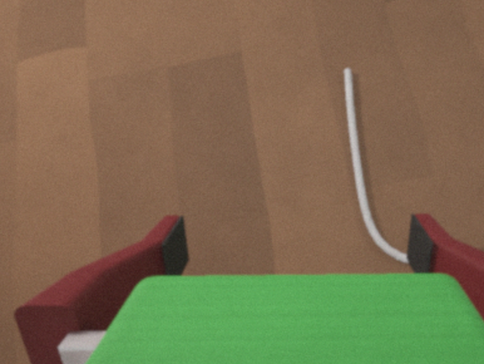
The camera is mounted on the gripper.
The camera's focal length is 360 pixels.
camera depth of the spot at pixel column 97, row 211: 26.5cm.
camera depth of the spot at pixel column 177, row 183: 25.7cm.
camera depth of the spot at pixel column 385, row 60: 24.4cm.
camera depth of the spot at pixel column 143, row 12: 29.5cm.
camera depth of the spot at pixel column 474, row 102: 22.3cm.
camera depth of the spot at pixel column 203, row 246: 24.3cm.
